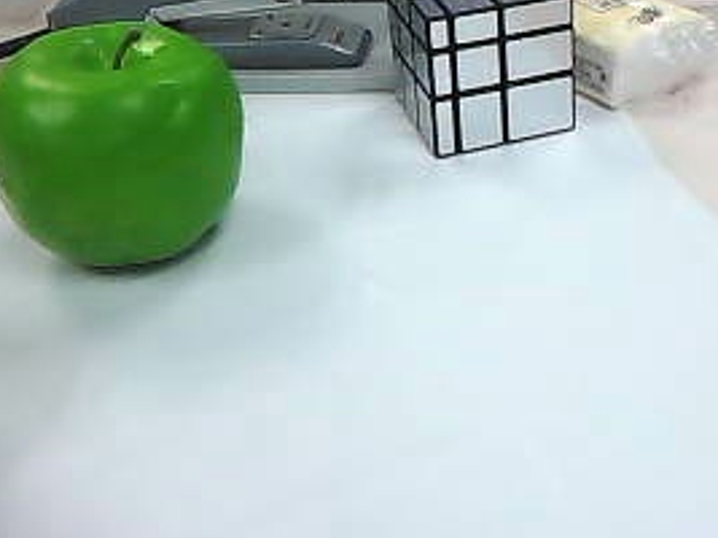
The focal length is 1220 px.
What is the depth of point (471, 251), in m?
0.408
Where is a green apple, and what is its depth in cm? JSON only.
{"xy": [111, 119], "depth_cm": 36.9}
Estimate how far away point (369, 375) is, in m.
0.354
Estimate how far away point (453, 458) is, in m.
0.323
